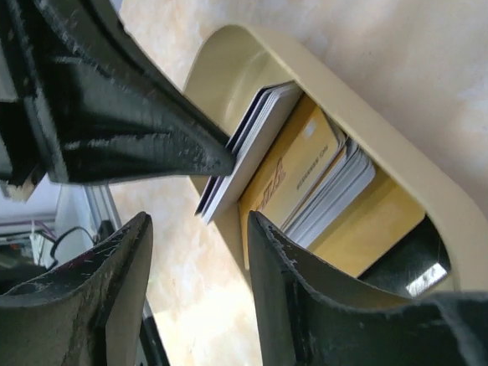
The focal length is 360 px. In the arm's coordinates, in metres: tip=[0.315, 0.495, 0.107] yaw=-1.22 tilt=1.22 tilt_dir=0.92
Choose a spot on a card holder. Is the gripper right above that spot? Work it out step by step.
Card holder: at (249, 58)
Spot straight below the gripper: (329, 209)
Offset right in the image ≈ -0.048 m
Offset up in the image ≈ 0.095 m
Image right, in the arm's axes = (cos(yaw), sin(yaw)) = (cos(-1.22), sin(-1.22)) = (0.344, -0.939)
Image up, in the arm's axes = (-sin(yaw), cos(yaw)) = (0.939, 0.344)
Move = offset right · image right + offset up · image up = -0.048 · (0.344, -0.939) + 0.095 · (0.939, 0.344) = (0.073, 0.078) m
New position = tip + move = (0.315, 0.495) + (0.073, 0.078) = (0.388, 0.573) m
Length of the move = √(0.073² + 0.078²) = 0.107 m
Lined up (within 0.02 m)? 0.107 ≥ 0.02, so no
